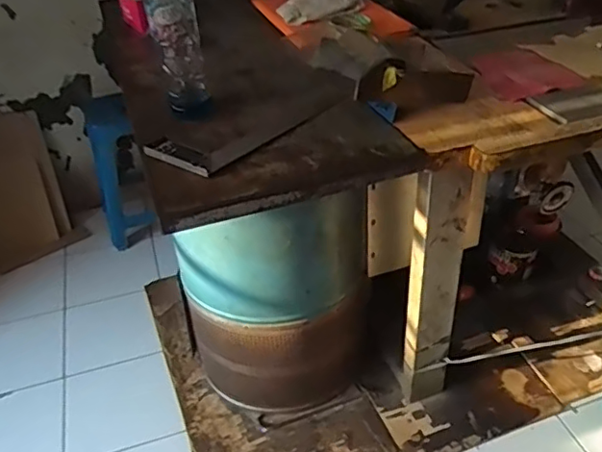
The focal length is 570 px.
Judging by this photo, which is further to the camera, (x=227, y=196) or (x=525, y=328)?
(x=525, y=328)

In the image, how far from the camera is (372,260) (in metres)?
1.337

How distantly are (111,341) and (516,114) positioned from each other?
4.388ft

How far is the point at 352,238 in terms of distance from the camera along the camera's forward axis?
1.216 meters

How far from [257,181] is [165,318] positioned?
1.137 m

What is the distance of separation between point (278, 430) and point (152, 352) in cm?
47.9

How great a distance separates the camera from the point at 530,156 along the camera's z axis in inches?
30.00

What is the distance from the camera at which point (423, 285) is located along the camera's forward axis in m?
1.213

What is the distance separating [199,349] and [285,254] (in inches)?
23.11

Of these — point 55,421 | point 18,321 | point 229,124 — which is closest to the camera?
point 229,124

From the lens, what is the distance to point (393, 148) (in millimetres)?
770

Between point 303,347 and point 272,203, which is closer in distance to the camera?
point 272,203

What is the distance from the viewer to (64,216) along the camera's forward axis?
2.311 m

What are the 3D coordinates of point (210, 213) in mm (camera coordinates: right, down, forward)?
(-105, -13, 687)

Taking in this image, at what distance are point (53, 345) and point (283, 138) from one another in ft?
4.028

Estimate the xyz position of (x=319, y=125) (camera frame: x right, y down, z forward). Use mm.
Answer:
(29, -142, 828)

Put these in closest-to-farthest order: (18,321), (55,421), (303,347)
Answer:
(303,347) < (55,421) < (18,321)

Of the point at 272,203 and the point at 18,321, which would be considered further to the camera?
the point at 18,321

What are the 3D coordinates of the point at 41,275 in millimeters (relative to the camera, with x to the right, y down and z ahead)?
(-849, 168, 1958)

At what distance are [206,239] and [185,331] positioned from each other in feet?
2.036

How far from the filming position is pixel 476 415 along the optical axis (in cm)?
137.0

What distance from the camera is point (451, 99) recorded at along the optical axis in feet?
2.802

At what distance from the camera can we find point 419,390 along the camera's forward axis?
1.511m
